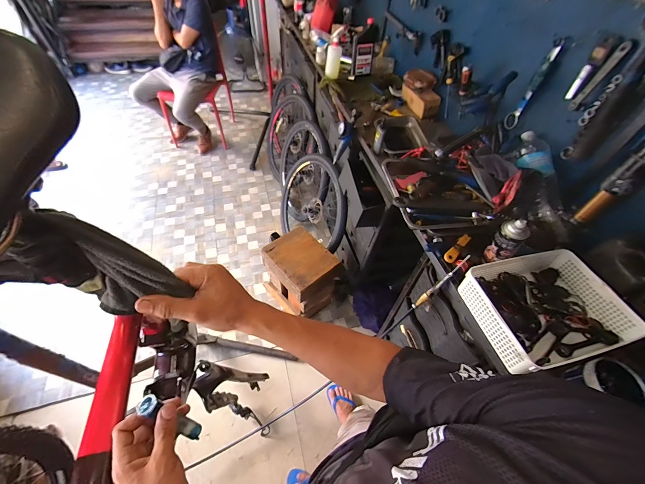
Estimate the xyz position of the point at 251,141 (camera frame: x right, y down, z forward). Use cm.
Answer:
(-65.2, -92.1, 261.7)

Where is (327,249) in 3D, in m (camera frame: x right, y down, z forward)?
(0.025, 0.036, 1.441)

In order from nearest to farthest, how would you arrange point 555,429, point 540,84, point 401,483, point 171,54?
point 555,429
point 401,483
point 540,84
point 171,54

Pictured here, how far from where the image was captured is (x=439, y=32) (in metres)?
1.188

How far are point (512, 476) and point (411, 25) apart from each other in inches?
67.55

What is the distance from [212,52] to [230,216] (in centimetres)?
124.0

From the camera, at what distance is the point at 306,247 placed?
55.71 inches

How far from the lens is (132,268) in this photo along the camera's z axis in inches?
12.41

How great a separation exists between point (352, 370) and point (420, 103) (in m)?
1.278

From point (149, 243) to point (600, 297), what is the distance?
7.157ft

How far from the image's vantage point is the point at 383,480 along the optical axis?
0.302m

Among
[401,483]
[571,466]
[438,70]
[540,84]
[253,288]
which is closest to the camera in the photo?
[571,466]

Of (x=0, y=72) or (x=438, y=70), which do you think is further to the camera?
(x=438, y=70)

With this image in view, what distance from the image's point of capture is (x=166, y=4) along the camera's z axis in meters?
1.992

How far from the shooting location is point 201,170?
2.335 meters

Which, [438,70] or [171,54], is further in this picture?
[171,54]

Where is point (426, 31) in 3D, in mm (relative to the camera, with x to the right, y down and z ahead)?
(465, -942, 1280)

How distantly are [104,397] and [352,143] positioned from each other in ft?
3.987

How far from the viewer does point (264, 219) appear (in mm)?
2024

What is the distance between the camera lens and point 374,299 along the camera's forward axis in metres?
1.567

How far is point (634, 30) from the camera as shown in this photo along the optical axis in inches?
25.26

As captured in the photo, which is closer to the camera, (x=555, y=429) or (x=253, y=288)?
(x=555, y=429)

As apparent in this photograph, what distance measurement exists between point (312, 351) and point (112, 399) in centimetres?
29.2
